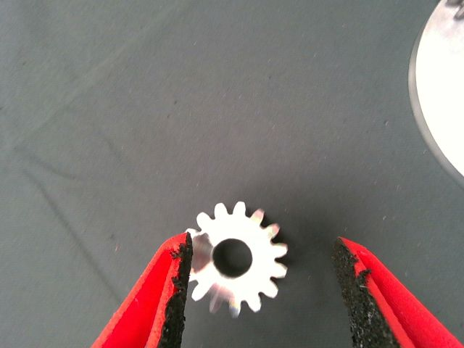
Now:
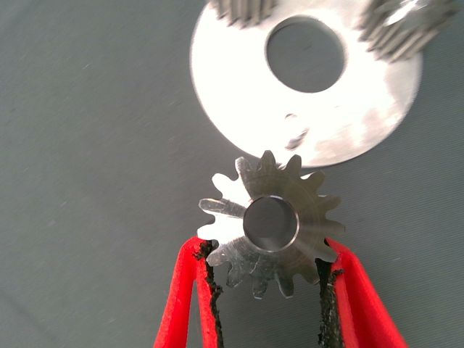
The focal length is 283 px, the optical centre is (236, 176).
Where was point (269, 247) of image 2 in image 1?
moved
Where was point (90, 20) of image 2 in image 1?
[278, 12]
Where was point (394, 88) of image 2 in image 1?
out of view
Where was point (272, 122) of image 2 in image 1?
out of view
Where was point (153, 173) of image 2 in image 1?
[341, 206]
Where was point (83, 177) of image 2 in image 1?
[251, 196]
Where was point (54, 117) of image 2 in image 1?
[223, 118]
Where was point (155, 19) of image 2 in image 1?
[359, 18]
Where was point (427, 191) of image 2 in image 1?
out of view
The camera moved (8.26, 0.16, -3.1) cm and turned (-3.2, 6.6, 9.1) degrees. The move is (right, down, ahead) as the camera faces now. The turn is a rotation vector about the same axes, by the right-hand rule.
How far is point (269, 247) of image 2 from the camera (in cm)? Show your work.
In image 1: it moved, so can't triangulate
Depth ≈ 7.8 cm
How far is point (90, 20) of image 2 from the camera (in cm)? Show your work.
In image 1: (278, 12)
Lens distortion: small
Without the rotation = (278, 12) rotated by (3.2, -6.6, -9.1) degrees = (218, -11)
Disparity in x = 218 − 90 = 128 px
Pixels from centre = 218 − 236 = -18 px
Depth = (focal length × move right − pixels from centre × move ahead) ÷ disparity = (283 × 8.26 − (-18) × (-3.1)) ÷ 128 = (2337.58 − 55.8) ÷ 128 = 2281.78 ÷ 128 = 17.8 cm
